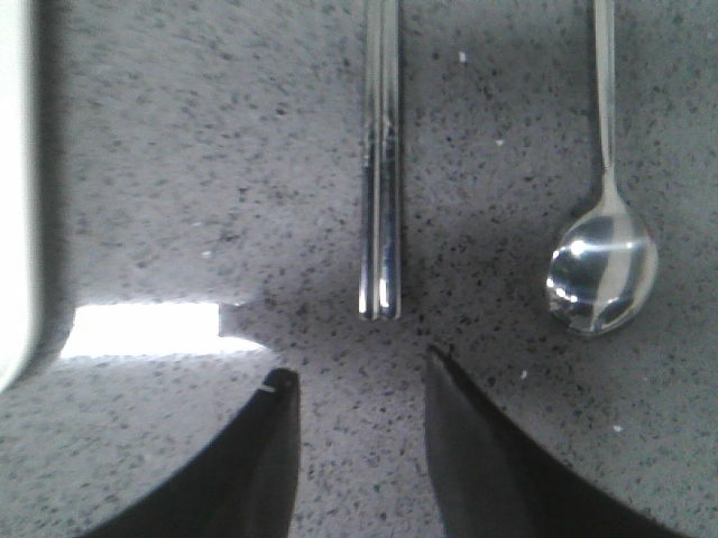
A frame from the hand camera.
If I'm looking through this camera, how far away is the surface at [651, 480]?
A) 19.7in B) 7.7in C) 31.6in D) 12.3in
B
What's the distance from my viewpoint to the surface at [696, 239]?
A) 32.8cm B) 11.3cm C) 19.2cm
C
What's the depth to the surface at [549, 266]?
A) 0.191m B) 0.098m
A
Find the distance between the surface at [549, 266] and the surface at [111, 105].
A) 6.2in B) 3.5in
A
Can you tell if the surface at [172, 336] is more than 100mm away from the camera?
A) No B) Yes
B
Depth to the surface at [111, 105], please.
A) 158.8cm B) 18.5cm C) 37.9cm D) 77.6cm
B
